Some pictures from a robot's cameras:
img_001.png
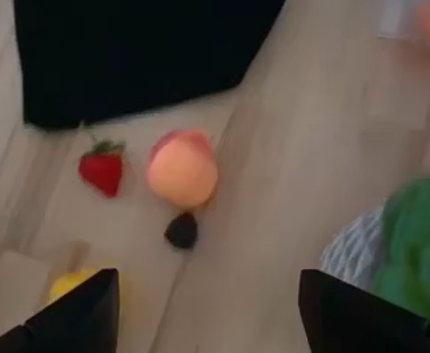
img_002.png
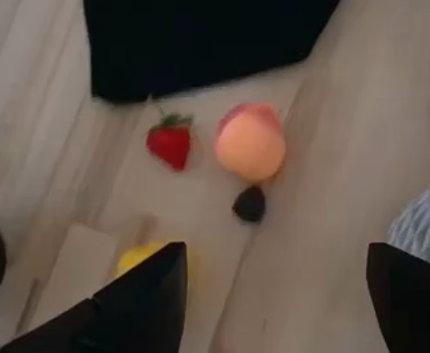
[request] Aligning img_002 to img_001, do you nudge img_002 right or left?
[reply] Left
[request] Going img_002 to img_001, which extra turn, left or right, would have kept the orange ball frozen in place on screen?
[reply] Left
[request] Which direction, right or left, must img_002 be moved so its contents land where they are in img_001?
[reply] Left
